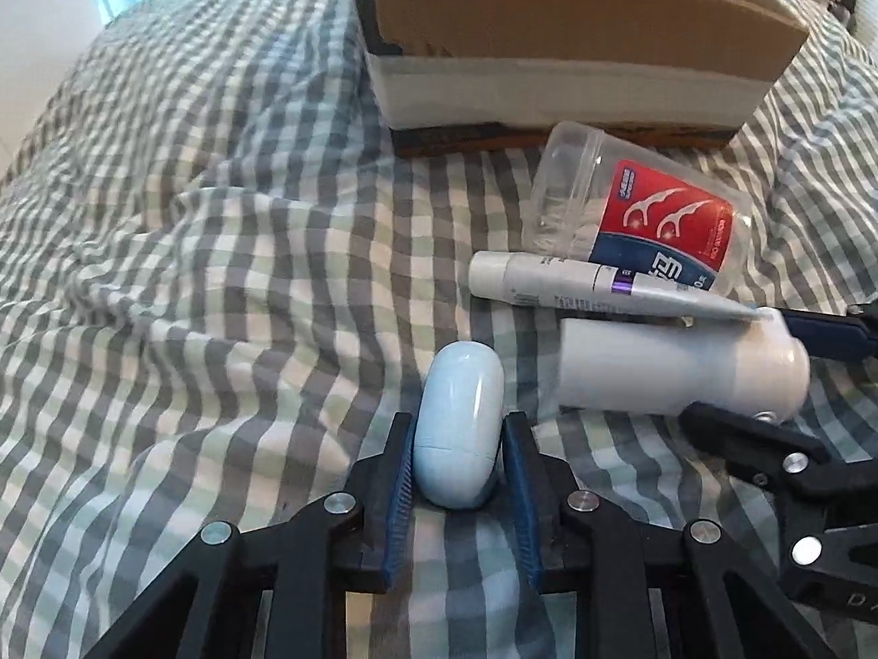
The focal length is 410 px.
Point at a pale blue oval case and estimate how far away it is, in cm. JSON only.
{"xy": [461, 419], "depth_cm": 10.2}
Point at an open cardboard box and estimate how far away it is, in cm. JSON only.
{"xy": [559, 32], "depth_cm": 12.5}
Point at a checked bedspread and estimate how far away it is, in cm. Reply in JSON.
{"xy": [173, 265], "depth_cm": 14.9}
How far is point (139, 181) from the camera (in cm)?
18.1
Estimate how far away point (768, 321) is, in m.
0.117
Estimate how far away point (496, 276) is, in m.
0.155
